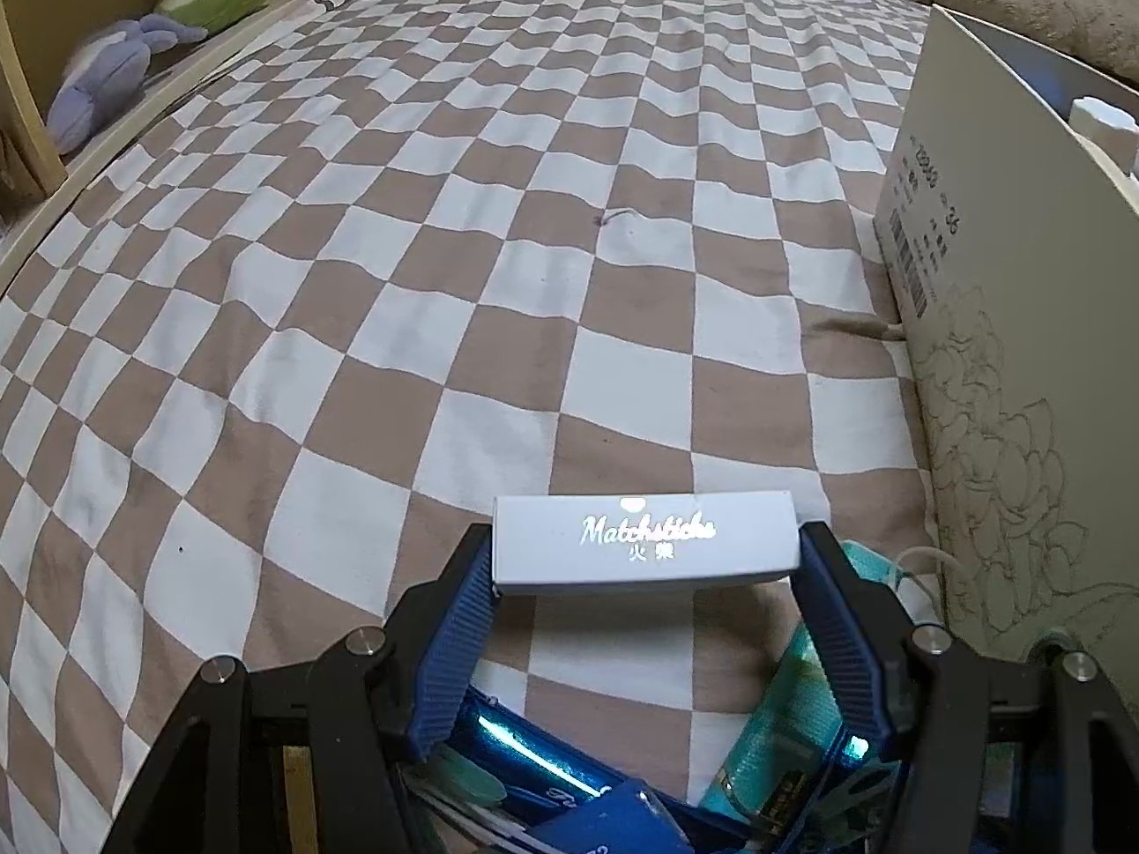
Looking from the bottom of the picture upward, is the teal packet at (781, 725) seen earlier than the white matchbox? Yes
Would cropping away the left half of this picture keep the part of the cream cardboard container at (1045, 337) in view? Yes
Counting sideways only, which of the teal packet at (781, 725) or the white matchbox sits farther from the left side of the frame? The teal packet
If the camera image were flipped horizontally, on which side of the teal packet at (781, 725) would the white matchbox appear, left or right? Right
